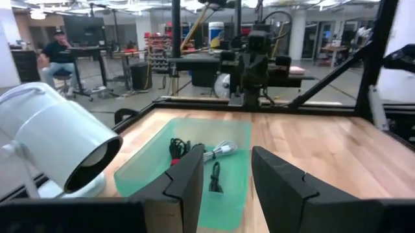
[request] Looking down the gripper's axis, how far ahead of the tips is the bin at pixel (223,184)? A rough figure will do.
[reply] Roughly 17cm.
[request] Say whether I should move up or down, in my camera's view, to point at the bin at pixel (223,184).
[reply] Down.
